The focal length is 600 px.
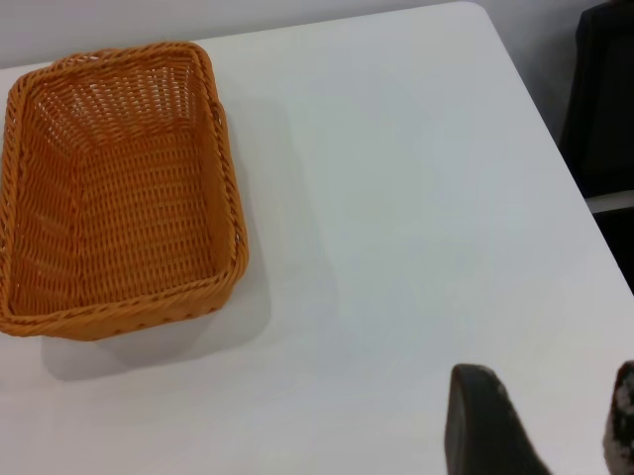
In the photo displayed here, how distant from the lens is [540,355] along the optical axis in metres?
0.484

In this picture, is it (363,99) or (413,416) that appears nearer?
(413,416)

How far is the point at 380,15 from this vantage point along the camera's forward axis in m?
0.728

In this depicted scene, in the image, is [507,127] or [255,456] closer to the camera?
[255,456]

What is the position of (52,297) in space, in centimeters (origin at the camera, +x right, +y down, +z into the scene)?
(-21.1, 4.5, 49.5)

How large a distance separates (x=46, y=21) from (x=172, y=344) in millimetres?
422

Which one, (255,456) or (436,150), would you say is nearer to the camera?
(255,456)

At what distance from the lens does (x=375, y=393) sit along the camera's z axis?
0.473 m

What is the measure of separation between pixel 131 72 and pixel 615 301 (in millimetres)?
491

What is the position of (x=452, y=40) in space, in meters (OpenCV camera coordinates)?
(0.162, -0.234, 0.700)

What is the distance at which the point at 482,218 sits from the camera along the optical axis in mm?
560

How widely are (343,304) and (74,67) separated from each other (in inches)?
13.54

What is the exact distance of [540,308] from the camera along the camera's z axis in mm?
507

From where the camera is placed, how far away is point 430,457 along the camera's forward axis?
44.5cm

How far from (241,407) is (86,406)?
0.122m

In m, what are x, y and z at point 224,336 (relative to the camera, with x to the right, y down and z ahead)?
(-0.073, 0.079, 0.505)

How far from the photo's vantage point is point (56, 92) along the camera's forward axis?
0.591 meters

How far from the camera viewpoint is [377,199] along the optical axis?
0.577 m

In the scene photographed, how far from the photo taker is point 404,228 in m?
0.557

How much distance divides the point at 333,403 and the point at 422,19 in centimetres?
48.0

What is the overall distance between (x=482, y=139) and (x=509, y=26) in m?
0.247
